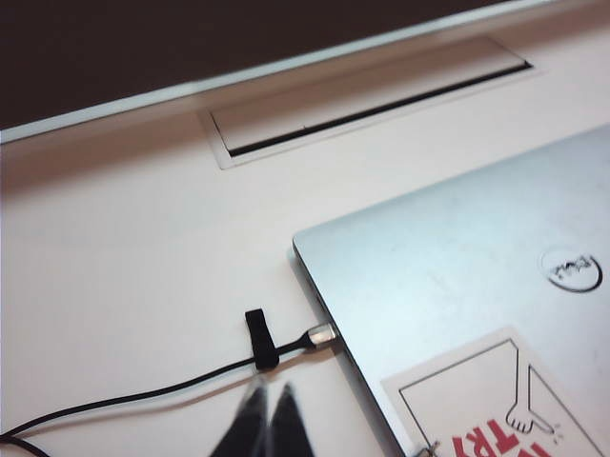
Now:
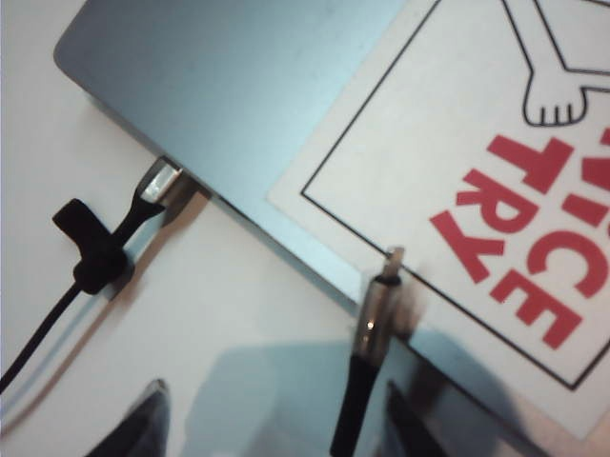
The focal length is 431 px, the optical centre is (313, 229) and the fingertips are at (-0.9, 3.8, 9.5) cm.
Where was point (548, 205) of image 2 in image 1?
out of view
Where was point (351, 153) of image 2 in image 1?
[430, 387]
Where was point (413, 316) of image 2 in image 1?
out of view
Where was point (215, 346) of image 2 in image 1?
[308, 436]
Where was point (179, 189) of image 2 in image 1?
[328, 344]
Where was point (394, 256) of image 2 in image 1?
[432, 447]
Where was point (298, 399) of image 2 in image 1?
out of view
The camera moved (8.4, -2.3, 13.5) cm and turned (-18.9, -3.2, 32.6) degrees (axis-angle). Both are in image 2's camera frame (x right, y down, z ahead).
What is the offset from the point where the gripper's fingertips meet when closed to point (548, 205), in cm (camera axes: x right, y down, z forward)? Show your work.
Match in image 1: out of view, so can't triangulate
Depth ≈ 9.4 cm
Right of the camera = (x − centre x) × depth ÷ focal length = (548 − 313) × 9.4 ÷ 431 = 5.1 cm
Down from the camera = (y − centre y) × depth ÷ focal length = (205 − 229) × 9.4 ÷ 431 = -0.5 cm
Offset = (right, down, depth) − fingertips = (5.1, -0.5, 9.4) − (-0.9, 3.8, 9.5) = (6.0, -4.3, -0.1) cm
Between the fingers? no
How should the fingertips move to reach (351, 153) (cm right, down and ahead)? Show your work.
Match in image 1: (430, 387)
Lens distortion: small
Corrected for the turn = (430, 387) rotated by (18.9, 3.2, -32.6) degrees = (478, 156)
Parallax in x = 478 − 351 = 127 px
Pixels from centre = 478 − 313 = 165 px
Depth = (focal length × move right − pixels from centre × move ahead) ÷ parallax = (431 × 8.4 − 165 × 13.5) ÷ 127 = (3620.4 − 2227.5) ÷ 127 = 1392.9 ÷ 127 = 11.0 cm
Right of the camera = (x − centre x) × depth ÷ focal length = (351 − 313) × 11.0 ÷ 431 = 1.0 cm
Down from the camera = (y − centre y) × depth ÷ focal length = (153 − 229) × 11.0 ÷ 431 = -1.9 cm
Offset = (right, down, depth) − fingertips = (1.0, -1.9, 11.0) − (-0.9, 3.8, 9.5) = (1.9, -5.7, 1.5) cm
Between the fingers? no
